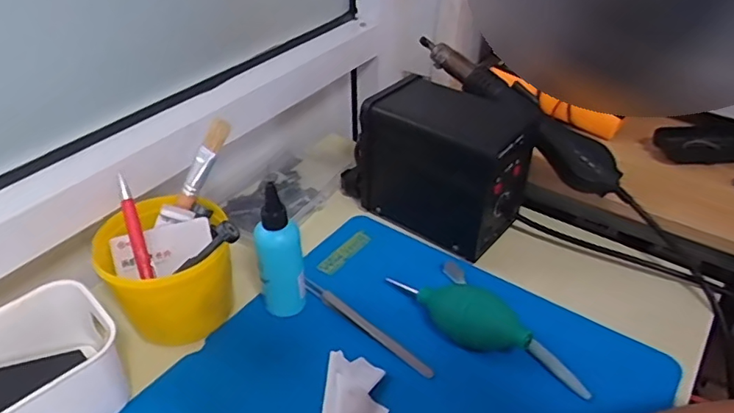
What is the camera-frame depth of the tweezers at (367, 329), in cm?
48.4
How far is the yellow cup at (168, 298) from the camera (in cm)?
48.1
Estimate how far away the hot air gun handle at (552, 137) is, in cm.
58.2
